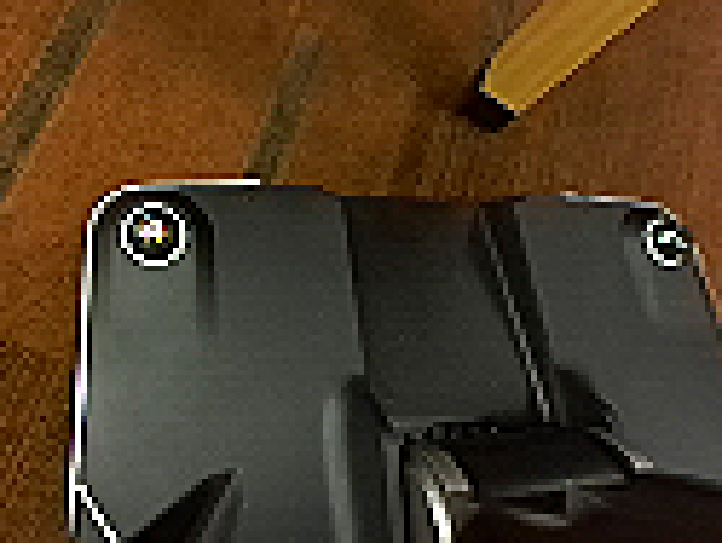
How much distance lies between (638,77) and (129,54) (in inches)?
38.48

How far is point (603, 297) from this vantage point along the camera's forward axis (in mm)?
570

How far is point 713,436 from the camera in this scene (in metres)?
0.571

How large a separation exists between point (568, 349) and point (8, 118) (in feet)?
2.482

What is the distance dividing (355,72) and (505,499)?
693 mm

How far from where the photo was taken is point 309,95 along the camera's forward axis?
82.7cm

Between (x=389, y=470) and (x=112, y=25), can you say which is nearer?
(x=389, y=470)

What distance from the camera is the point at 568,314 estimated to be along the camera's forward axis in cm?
54.7

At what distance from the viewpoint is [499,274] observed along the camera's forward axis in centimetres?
55.7

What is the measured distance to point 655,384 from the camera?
562 mm

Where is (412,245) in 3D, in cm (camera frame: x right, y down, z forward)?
(5.1, -2.6, 53.2)

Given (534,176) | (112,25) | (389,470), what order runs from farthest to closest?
(534,176) > (112,25) > (389,470)

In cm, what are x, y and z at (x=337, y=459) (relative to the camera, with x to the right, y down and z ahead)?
(-1.9, 15.0, 41.9)

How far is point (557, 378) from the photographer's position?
518 millimetres

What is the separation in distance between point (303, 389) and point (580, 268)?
1.075ft

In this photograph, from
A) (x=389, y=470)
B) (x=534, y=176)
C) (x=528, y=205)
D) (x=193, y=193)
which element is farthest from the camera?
(x=534, y=176)

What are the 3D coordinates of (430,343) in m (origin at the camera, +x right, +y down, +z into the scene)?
(0.064, 0.068, 0.502)

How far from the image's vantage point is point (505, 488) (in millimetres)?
348

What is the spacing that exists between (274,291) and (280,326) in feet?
0.099

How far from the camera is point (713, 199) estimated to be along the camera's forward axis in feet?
3.466

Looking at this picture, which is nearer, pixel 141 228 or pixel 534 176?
pixel 141 228

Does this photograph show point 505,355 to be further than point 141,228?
Yes

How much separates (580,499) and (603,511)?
0.085 feet
